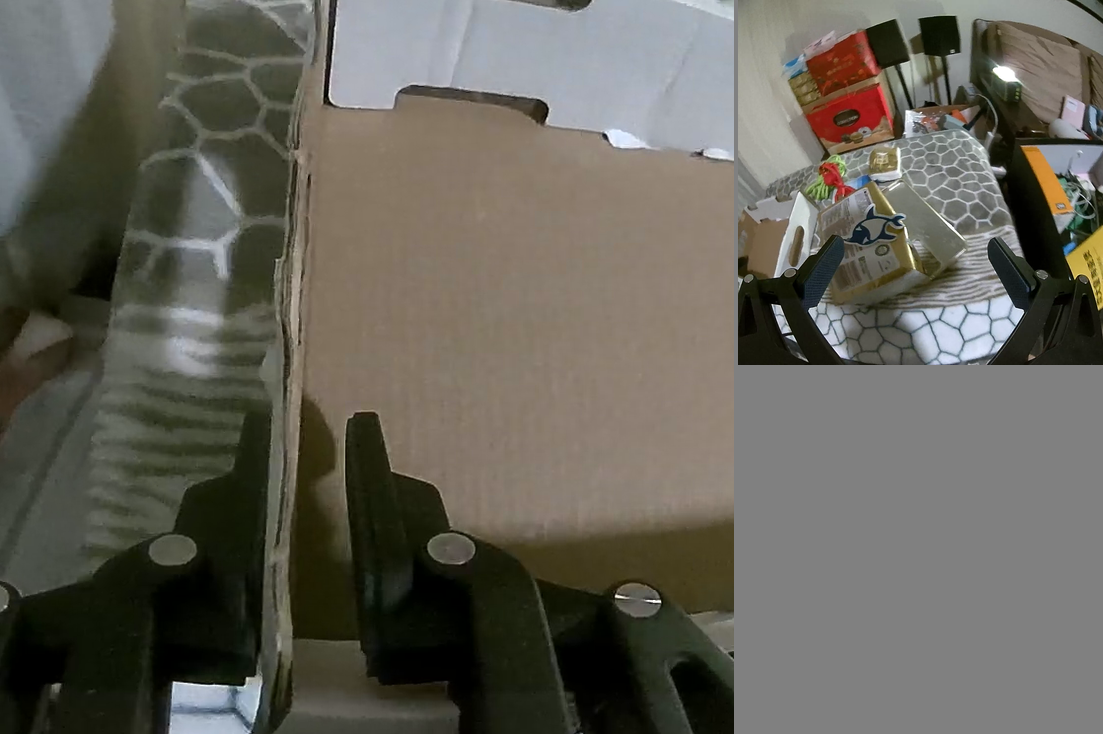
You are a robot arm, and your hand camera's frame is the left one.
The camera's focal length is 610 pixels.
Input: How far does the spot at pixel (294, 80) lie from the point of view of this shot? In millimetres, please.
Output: 190 millimeters.
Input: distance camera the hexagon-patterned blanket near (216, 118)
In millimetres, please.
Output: 181 millimeters.
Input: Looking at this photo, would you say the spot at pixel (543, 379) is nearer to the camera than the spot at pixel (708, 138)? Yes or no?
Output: Yes.
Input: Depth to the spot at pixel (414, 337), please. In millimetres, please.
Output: 155 millimeters.
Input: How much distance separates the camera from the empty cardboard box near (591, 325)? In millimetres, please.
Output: 163 millimeters.
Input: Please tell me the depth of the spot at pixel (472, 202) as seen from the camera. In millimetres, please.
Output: 173 millimeters.
